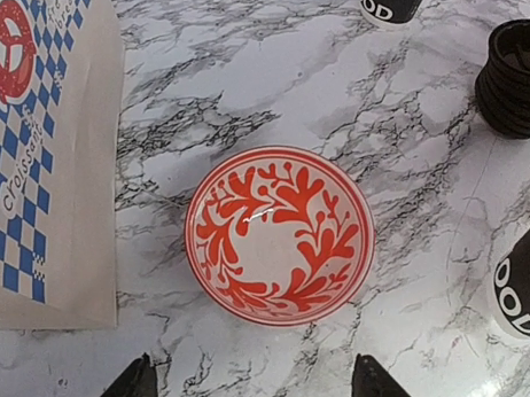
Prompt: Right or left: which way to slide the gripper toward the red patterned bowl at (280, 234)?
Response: right

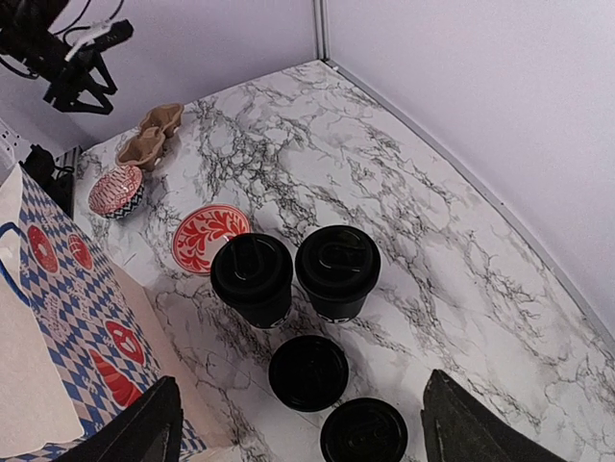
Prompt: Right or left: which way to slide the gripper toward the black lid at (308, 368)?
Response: right

